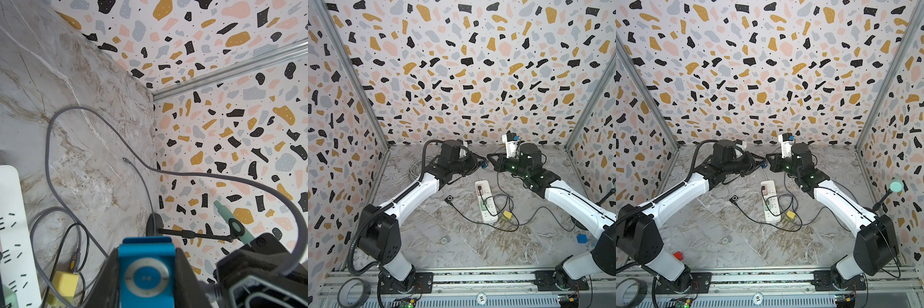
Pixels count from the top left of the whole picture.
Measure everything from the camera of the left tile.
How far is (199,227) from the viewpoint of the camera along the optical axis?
2.283 feet

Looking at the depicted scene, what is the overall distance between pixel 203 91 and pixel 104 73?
1.359ft

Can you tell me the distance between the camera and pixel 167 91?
0.73m

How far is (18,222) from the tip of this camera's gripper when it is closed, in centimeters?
24.6

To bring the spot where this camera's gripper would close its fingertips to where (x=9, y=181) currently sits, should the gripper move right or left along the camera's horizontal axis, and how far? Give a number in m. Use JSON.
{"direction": "left", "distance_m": 0.199}

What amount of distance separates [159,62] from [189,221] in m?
0.57

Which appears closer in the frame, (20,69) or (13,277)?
(13,277)

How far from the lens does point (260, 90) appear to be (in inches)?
25.16

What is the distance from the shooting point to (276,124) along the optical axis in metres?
0.62

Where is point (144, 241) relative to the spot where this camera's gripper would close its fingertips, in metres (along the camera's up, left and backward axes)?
(0.013, 0.000, 0.010)

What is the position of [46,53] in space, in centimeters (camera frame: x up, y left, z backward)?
(18.2, 20.9, -33.1)

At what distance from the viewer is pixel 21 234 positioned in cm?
24.2

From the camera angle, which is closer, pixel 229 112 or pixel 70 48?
pixel 70 48

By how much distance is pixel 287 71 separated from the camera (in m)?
0.61

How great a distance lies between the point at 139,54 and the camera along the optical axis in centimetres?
52.6

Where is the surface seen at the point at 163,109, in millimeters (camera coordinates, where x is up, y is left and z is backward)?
(184, -42, -782)

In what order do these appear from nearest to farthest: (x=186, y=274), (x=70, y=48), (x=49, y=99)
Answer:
1. (x=186, y=274)
2. (x=49, y=99)
3. (x=70, y=48)

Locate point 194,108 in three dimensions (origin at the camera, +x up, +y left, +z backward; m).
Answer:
(0.173, -0.163, -0.729)

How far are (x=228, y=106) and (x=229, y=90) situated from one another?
55 millimetres

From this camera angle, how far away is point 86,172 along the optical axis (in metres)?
0.39

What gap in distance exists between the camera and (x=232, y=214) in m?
0.58

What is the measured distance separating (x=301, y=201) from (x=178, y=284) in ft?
2.30

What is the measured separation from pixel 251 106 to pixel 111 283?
72.1 cm

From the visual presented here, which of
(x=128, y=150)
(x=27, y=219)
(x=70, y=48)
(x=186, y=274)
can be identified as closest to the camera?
(x=186, y=274)

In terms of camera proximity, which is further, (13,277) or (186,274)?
(13,277)

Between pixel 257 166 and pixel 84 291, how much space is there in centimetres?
63.0

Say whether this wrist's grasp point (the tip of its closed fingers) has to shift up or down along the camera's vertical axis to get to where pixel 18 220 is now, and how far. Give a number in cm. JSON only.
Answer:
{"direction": "down", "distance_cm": 3.7}
